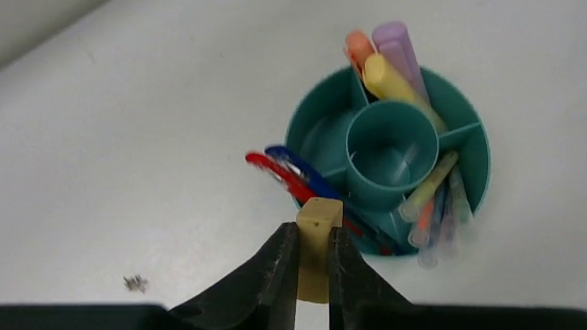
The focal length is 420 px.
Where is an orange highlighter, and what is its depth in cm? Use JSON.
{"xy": [359, 44], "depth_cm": 27.9}
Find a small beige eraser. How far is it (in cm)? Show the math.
Location: (318, 220)
Edges: (305, 300), (323, 199)
Span in pixels = sqrt((323 - 305)**2 + (300 - 199)**2) = 103 px
Physical span ~ 3.6 cm
Distance from the camera = focal length * physical span / span in pixels = 420 * 3.6 / 103 = 14.7 cm
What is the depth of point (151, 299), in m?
0.363
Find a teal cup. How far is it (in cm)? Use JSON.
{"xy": [308, 117], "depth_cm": 33.0}
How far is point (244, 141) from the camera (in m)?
0.393
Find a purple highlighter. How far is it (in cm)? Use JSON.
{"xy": [396, 45], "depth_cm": 27.2}
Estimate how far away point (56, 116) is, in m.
0.397
